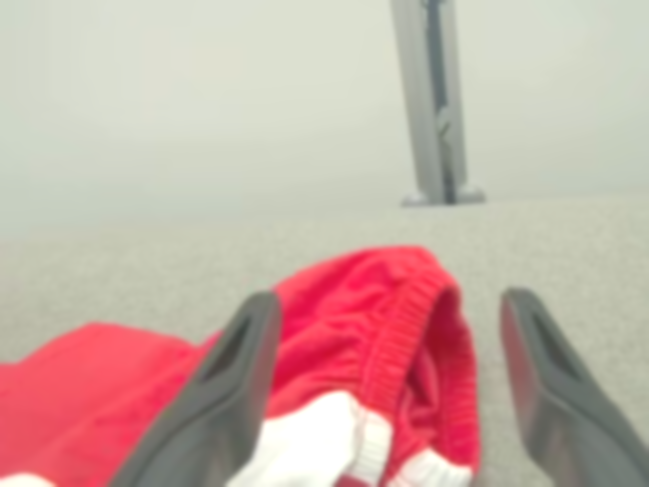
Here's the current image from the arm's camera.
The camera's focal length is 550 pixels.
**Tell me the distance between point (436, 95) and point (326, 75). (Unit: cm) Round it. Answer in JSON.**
{"value_cm": 14}

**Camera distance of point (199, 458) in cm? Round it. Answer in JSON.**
{"value_cm": 7}

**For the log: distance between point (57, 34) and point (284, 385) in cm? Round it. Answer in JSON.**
{"value_cm": 72}

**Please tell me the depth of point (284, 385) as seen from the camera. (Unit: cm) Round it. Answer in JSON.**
{"value_cm": 19}

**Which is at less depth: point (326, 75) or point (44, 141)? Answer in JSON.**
{"value": "point (326, 75)"}

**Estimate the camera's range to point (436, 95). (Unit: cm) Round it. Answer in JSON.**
{"value_cm": 67}

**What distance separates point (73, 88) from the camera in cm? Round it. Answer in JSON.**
{"value_cm": 78}

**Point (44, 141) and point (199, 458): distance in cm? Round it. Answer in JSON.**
{"value_cm": 88}

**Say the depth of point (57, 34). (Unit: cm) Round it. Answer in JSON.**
{"value_cm": 75}

